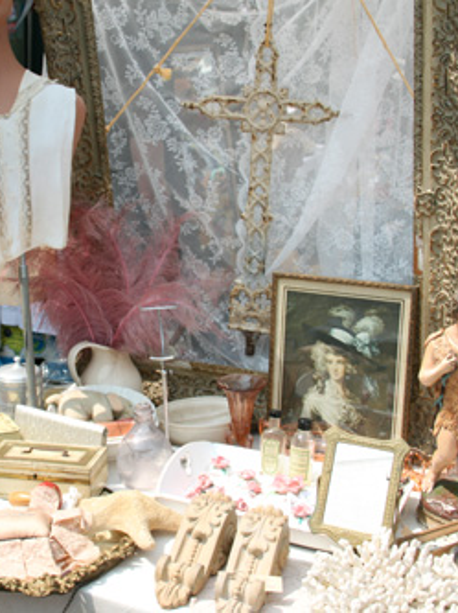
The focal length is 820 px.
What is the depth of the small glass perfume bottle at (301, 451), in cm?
181.2
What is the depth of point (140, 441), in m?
1.83
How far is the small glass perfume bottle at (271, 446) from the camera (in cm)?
184.2
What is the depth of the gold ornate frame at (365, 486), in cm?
158.6
